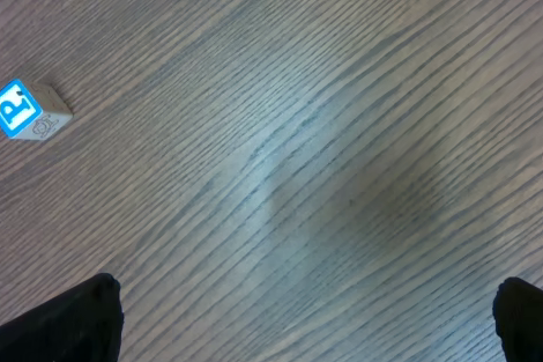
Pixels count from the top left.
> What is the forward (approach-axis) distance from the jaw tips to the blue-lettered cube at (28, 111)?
Estimated 16.6 centimeters.
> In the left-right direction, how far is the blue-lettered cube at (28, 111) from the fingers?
Something like 19.4 centimeters left.
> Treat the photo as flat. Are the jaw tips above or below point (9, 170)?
In the photo, the jaw tips are below point (9, 170).
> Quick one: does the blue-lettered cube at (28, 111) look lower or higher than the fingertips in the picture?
In the picture, the blue-lettered cube at (28, 111) appears higher than the fingertips.
